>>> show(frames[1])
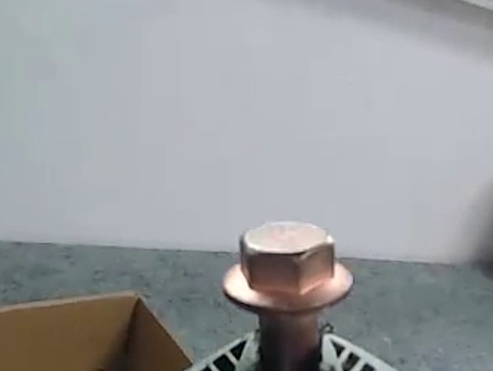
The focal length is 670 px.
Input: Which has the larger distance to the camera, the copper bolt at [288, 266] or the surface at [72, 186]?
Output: surface at [72, 186]
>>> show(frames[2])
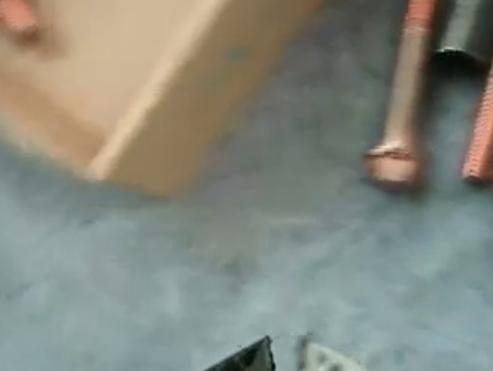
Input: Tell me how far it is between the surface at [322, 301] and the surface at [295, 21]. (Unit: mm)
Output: 87
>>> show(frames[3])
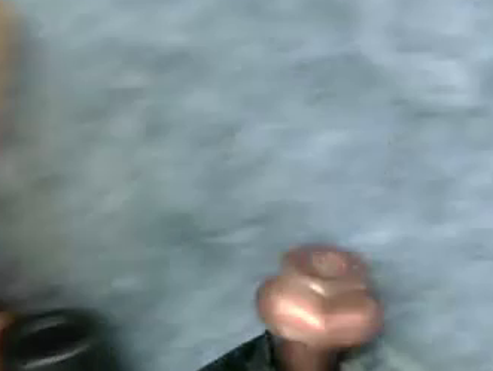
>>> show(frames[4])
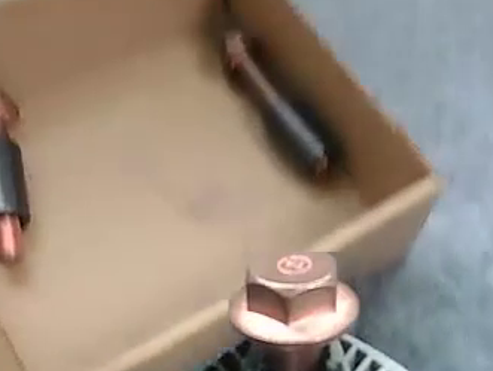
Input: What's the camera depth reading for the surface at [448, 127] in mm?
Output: 304
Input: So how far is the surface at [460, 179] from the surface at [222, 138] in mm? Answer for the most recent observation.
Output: 106
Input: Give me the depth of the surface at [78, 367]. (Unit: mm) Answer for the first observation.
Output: 370
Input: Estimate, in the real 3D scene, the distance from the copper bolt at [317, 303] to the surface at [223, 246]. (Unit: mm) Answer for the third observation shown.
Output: 21
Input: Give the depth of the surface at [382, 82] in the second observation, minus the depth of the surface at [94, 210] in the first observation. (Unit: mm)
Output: -285
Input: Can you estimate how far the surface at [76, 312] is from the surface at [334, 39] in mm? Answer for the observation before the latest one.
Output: 63
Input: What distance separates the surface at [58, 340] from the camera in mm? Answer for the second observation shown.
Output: 233
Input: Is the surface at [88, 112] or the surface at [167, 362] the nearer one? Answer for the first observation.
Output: surface at [167, 362]
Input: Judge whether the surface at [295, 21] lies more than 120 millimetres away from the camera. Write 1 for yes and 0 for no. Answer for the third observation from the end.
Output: 1
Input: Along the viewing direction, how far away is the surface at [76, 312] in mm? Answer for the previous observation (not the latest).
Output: 118
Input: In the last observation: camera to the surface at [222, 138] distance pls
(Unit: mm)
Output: 299
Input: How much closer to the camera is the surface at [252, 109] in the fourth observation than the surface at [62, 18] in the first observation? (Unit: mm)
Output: 125
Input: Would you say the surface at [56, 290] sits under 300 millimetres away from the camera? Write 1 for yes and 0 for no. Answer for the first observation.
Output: 0
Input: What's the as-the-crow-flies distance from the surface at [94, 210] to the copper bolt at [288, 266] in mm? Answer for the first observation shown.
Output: 409
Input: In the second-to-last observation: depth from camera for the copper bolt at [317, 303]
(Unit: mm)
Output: 101
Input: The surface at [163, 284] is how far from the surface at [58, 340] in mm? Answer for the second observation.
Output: 43
